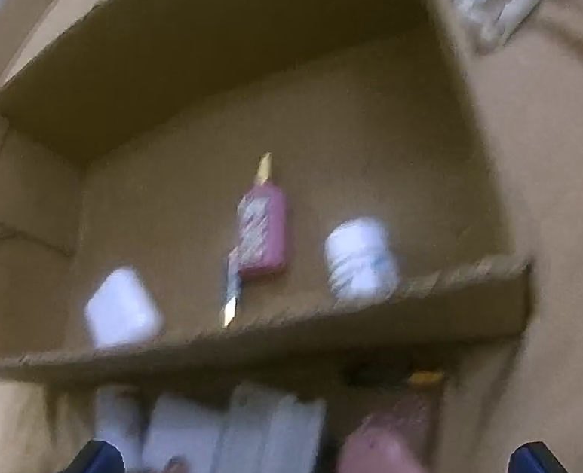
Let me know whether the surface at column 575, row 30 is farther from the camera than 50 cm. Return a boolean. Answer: false
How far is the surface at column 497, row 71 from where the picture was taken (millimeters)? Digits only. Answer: 210
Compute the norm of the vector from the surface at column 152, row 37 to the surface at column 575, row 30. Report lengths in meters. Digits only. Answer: 0.22
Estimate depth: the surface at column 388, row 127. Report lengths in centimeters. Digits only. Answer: 22
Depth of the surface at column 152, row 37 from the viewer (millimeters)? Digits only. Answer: 236
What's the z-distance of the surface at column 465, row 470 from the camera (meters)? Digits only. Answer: 0.15
